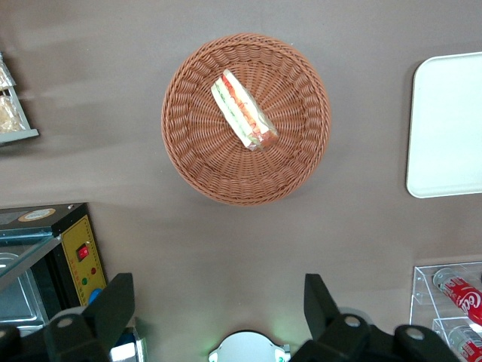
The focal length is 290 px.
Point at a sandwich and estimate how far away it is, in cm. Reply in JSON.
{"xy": [242, 110], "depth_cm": 45.5}
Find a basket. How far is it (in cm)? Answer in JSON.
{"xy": [196, 151], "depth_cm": 56.4}
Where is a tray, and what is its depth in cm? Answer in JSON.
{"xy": [444, 128], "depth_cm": 55.5}
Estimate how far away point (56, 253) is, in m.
0.509
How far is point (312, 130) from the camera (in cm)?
52.4
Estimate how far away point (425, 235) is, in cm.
62.3
